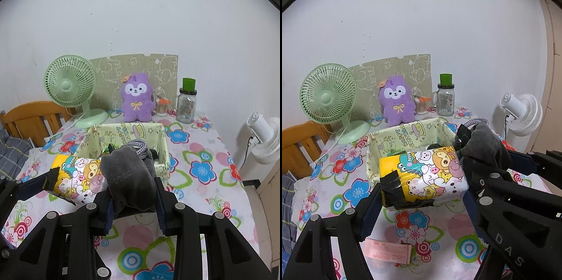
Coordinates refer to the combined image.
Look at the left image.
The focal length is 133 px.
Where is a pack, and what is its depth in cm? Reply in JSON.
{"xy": [80, 174], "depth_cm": 12.4}
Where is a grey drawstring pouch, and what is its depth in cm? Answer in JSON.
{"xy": [129, 174], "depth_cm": 9.1}
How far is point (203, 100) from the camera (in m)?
0.580
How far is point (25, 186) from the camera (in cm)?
9.7
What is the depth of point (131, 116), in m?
0.540
